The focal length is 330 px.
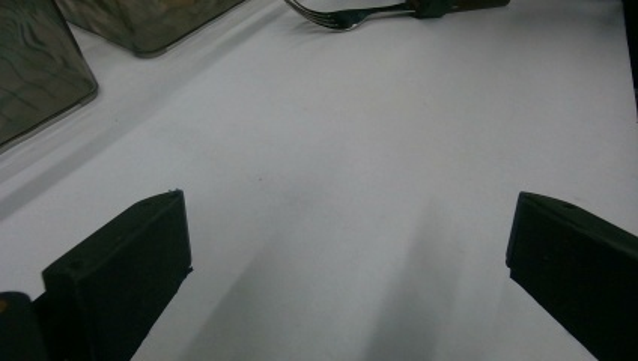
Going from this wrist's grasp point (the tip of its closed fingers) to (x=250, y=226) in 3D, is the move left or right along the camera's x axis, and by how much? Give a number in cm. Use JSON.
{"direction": "left", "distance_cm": 3.7}

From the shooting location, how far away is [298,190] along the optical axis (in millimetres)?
144

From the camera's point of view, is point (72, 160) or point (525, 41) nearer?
point (72, 160)

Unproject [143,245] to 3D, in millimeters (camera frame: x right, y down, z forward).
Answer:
(-36, 13, 66)

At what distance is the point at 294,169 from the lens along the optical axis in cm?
15.1

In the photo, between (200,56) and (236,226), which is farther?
(200,56)

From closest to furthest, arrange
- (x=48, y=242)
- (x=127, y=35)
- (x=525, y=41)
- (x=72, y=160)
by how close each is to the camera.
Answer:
(x=48, y=242), (x=72, y=160), (x=127, y=35), (x=525, y=41)

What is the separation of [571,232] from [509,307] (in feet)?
0.226

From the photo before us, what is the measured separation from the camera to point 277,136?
162 millimetres

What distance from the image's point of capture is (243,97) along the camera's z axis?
0.581 ft

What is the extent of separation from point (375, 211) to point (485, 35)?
194mm

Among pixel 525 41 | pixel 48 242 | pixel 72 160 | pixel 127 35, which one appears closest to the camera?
pixel 48 242

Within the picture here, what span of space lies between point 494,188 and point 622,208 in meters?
0.064

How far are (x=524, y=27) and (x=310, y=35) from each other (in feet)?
0.589

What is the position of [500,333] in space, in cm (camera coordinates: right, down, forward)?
(6.5, 5.5, 11.6)

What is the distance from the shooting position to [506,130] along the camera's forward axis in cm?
18.4

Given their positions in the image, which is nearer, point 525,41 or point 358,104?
point 358,104

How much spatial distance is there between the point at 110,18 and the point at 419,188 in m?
0.186

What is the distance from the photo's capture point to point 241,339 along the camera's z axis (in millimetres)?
106

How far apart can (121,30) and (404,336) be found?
20.5cm

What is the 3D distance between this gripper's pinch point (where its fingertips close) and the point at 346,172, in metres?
0.041

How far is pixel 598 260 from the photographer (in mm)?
62

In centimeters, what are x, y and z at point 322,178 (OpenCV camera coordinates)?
(0.2, -0.1, 15.0)

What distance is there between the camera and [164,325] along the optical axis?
106 mm

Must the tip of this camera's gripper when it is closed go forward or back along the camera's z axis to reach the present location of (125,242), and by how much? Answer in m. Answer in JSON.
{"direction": "back", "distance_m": 0.052}

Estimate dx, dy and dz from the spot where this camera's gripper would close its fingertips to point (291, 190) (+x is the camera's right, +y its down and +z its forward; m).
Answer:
(-0.022, -0.003, 0.030)

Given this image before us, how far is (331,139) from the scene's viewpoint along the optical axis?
16.5cm
